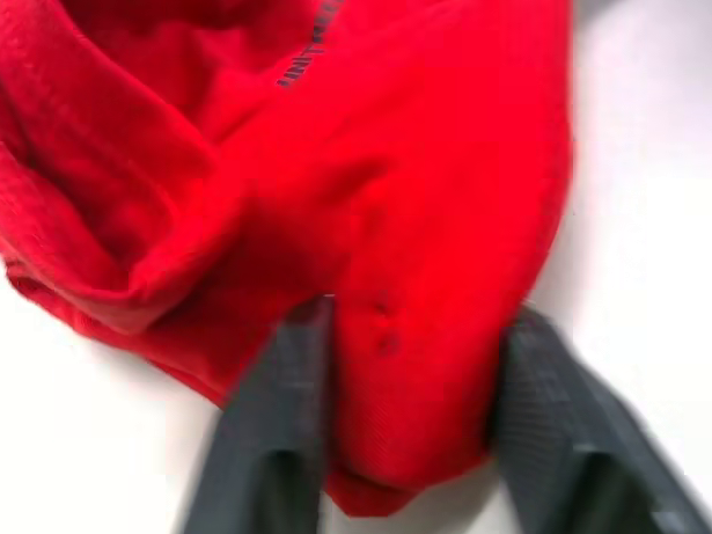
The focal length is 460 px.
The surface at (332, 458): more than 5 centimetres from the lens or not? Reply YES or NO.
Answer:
YES.
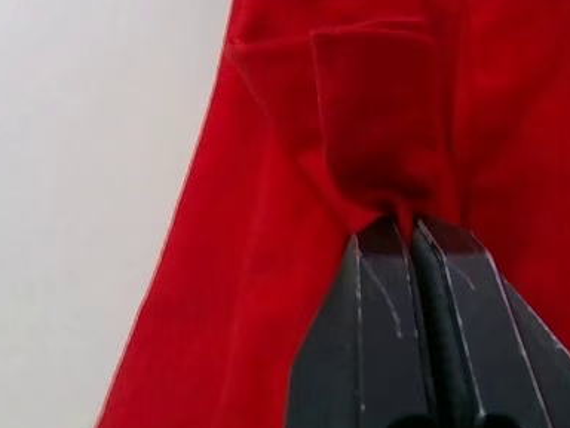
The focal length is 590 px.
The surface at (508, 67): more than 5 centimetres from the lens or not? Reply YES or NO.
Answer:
YES.
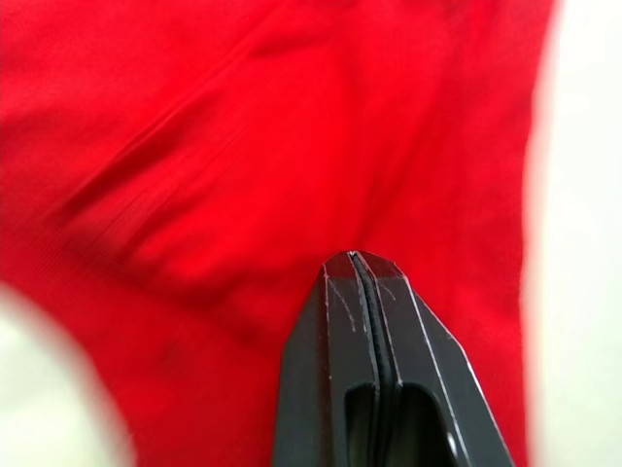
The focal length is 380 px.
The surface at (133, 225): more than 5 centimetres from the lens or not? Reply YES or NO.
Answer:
YES.
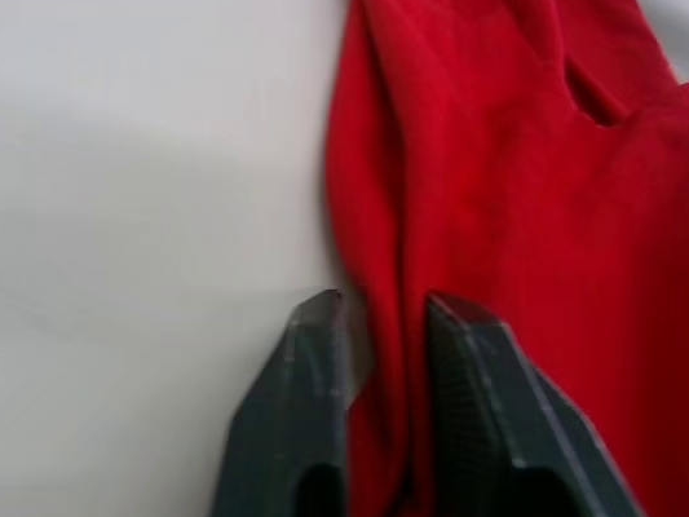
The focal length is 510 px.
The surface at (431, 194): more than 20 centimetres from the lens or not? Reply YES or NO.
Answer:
NO.
